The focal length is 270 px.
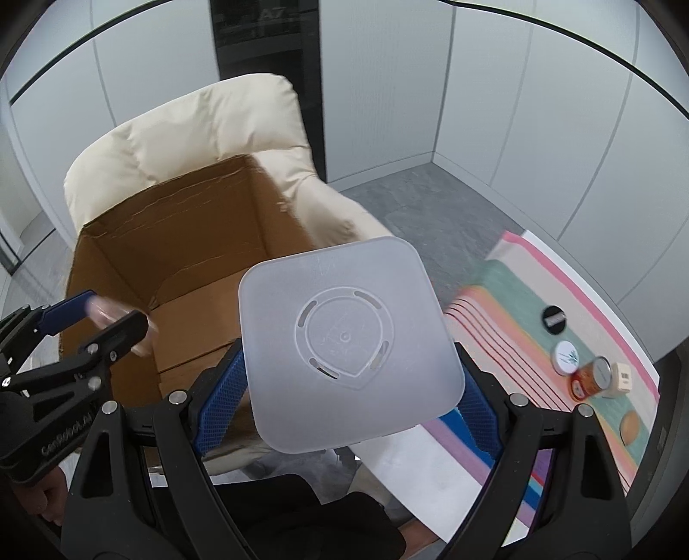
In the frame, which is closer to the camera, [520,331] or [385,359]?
[385,359]

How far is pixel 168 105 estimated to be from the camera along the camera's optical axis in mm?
351

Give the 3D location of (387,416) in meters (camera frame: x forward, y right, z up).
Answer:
(0.085, 0.015, -0.052)

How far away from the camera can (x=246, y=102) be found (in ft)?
1.32

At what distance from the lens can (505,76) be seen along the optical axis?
794 mm

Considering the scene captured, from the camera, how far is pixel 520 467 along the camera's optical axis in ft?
0.14

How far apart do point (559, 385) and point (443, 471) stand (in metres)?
0.22

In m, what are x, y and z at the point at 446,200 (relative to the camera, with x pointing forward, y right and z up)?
(1.275, 0.523, 0.371)

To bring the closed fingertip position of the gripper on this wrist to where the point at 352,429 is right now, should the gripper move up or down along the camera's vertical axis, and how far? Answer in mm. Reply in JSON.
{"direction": "down", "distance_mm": 20}

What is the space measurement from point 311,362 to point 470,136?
148.8 cm

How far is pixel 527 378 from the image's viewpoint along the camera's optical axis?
11.59 inches

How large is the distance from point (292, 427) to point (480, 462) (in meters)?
0.30

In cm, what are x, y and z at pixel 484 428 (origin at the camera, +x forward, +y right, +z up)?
(6.7, 4.5, -5.1)

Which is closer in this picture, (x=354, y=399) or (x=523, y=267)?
(x=354, y=399)

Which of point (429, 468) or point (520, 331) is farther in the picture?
point (520, 331)

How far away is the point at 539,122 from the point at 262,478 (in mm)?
1653

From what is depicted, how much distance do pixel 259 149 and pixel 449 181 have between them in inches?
48.74

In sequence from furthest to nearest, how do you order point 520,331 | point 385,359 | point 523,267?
point 523,267
point 520,331
point 385,359

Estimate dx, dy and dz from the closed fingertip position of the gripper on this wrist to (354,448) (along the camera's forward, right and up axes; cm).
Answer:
(12.9, 0.8, -16.7)

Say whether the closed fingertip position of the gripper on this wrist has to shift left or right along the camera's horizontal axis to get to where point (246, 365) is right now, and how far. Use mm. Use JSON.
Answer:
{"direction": "left", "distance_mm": 40}

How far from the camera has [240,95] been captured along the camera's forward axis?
394 millimetres

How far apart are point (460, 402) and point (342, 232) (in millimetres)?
329

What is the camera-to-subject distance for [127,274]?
32.4cm

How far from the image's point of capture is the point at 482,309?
36.5 centimetres

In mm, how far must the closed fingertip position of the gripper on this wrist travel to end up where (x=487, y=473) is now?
291

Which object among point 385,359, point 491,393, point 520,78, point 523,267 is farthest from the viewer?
point 520,78

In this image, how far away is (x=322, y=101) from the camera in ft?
2.92
